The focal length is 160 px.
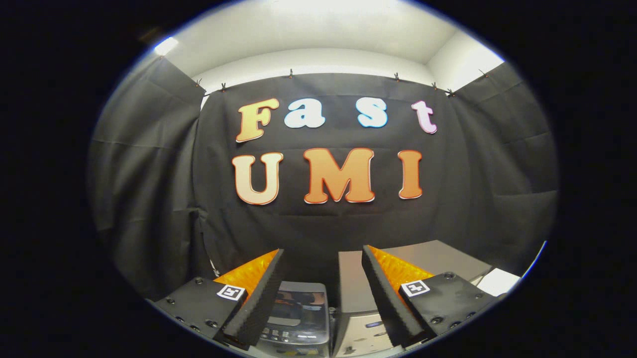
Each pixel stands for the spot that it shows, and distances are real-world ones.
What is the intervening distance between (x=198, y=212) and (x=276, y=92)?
3.390ft

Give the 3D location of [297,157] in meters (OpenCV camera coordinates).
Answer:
(-0.128, -0.163, 0.821)

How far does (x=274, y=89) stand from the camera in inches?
36.06

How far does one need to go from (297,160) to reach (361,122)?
1.440 ft

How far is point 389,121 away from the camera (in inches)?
32.75

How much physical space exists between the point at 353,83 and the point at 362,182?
788 mm

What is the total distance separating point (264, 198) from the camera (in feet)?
2.702

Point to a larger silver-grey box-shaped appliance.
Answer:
[437, 256]

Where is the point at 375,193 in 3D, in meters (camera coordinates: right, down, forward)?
(0.267, 0.047, 0.789)

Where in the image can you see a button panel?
[286,333]

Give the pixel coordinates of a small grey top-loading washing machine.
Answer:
[299,313]

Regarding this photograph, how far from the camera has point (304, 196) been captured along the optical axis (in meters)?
0.804

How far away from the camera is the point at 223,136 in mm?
876

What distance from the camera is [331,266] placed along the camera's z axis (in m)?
0.794

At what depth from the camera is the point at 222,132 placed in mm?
878

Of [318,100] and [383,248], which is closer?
[383,248]

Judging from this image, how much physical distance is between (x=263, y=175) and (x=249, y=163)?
0.125m

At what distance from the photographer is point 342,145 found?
81.8 centimetres
